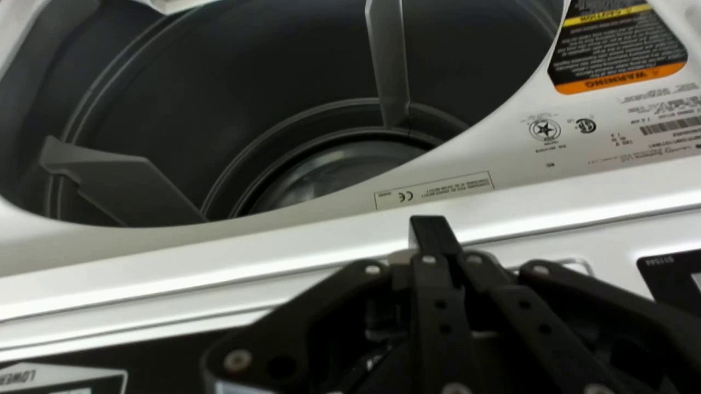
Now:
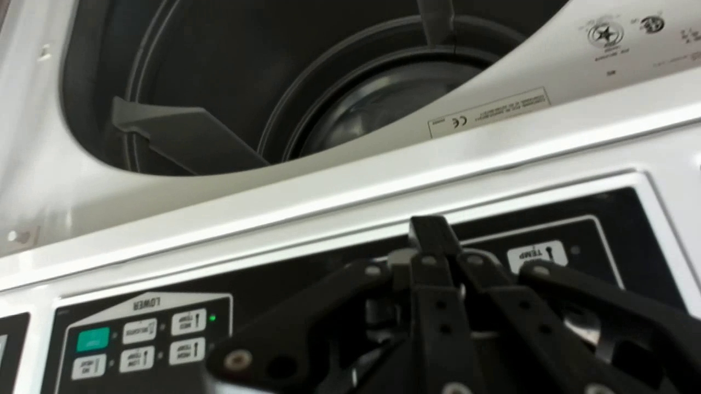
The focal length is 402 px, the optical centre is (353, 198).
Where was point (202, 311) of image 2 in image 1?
[86, 390]
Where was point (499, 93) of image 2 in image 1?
[446, 172]
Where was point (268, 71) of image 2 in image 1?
[223, 131]
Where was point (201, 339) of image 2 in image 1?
out of view
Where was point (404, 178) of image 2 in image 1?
[345, 249]
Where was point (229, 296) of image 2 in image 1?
[123, 374]
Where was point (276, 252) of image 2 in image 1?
[192, 322]
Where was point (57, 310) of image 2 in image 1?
out of view
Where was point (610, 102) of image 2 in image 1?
[551, 191]
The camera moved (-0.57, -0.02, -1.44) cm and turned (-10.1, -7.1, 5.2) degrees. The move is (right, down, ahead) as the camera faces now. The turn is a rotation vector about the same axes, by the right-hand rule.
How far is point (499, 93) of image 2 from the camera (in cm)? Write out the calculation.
Same point in image 1: (446, 172)
Lens distortion: small
With the camera's turn undone = (446, 172) rotated by (10.1, 7.1, -5.2) degrees = (498, 85)
Parallax in y = 85 − 93 = -8 px, too small to triangulate
Depth ≈ 23.8 cm
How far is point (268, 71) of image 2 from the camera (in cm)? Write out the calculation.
Same point in image 1: (223, 131)
Lens distortion: small
With the camera's turn undone = (223, 131) rotated by (10.1, 7.1, -5.2) degrees = (263, 69)
Parallax in x = 263 − 268 = -5 px, too small to triangulate
Depth ≈ 88.1 cm
